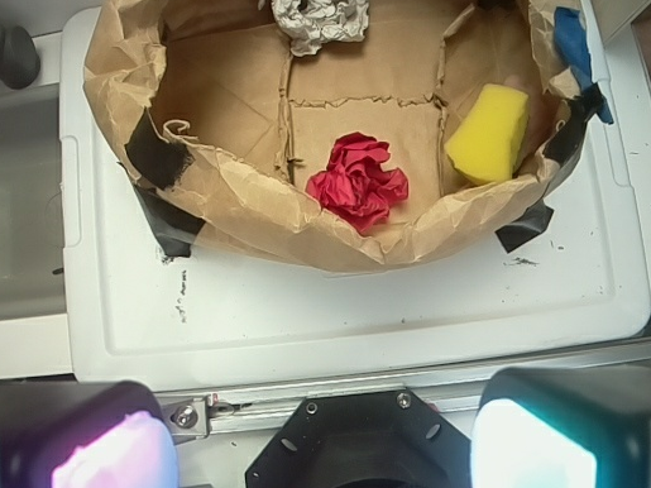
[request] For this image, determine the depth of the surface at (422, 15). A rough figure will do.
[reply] roughly 313 mm
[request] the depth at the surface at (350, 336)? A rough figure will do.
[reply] roughly 278 mm
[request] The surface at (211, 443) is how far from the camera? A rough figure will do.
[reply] roughly 269 mm
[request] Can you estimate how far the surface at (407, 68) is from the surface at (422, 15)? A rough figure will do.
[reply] roughly 46 mm
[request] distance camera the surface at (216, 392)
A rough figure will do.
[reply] roughly 273 mm
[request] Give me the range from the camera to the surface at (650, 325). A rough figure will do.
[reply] roughly 283 mm
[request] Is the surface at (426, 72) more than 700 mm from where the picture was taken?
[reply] no
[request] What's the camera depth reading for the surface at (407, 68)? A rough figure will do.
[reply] roughly 306 mm
